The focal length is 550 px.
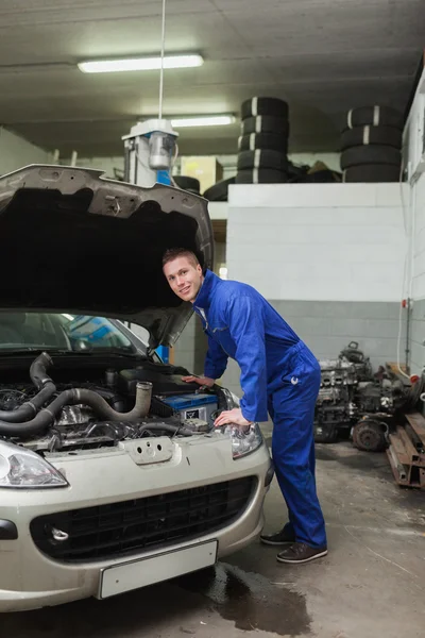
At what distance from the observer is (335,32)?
6.08 m

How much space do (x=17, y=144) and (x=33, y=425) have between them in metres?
9.48

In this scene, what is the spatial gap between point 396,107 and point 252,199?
120 inches

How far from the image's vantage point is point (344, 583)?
8.58ft

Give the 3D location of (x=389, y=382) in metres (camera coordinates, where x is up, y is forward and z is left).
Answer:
(-0.62, 5.46, -1.75)

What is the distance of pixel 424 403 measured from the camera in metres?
4.90

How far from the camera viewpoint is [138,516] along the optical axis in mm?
1964

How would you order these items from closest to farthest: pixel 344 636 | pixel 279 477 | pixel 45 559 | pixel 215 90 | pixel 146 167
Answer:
pixel 45 559 → pixel 344 636 → pixel 279 477 → pixel 146 167 → pixel 215 90

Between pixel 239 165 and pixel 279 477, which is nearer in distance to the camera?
pixel 279 477

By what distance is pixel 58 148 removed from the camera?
11.0 metres

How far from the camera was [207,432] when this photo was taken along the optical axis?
2.37 metres

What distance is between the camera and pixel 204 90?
7.86 metres

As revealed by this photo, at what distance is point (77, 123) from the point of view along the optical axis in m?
9.52

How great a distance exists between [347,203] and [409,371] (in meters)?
2.15

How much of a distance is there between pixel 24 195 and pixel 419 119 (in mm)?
4809

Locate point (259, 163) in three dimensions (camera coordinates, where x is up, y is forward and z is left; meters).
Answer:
(1.96, 6.96, -0.60)

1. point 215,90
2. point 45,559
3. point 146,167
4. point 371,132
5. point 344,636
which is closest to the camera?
point 45,559

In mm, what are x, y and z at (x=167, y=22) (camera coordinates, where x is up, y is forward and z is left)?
(3189, 5949, 487)

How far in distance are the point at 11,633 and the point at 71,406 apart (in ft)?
2.90

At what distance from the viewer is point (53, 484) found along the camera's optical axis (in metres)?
1.79

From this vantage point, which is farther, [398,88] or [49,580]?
[398,88]

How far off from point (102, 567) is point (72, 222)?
60.2 inches
